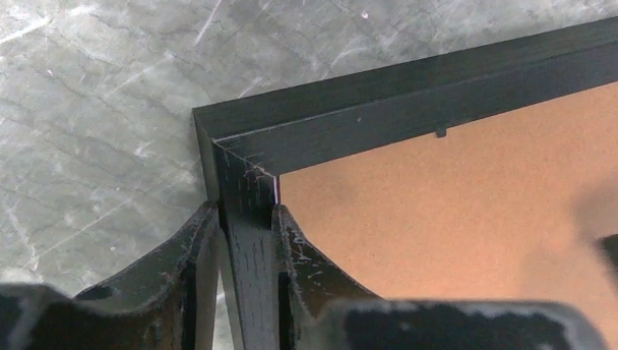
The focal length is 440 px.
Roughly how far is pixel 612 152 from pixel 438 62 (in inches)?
5.07

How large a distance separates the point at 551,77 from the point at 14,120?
0.190 meters

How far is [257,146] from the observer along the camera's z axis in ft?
0.436

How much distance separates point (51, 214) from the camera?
0.139 metres

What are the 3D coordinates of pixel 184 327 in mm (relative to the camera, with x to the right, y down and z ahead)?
(-22, 27, 76)

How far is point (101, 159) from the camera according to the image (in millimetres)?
137

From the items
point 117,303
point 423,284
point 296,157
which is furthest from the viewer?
point 423,284

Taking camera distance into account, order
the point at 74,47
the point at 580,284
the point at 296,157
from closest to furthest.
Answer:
1. the point at 74,47
2. the point at 296,157
3. the point at 580,284

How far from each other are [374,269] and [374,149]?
6.0cm

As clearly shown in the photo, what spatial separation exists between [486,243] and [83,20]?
202 mm

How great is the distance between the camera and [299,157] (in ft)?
0.462

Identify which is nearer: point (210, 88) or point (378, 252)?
point (210, 88)

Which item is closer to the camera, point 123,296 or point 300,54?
point 123,296

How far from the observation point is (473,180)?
0.657ft

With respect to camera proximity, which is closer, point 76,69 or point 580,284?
point 76,69

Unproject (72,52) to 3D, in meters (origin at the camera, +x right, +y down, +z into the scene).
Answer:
(-0.068, -0.035, 0.118)

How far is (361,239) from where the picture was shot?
0.609 ft

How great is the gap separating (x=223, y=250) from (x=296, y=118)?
0.173 ft

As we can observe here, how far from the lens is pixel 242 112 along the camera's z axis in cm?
14.1

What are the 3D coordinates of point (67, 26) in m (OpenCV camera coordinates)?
(-0.067, -0.041, 0.114)

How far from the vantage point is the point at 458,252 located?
22.1 centimetres

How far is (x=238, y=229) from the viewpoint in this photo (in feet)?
0.469

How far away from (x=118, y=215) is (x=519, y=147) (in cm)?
17.2
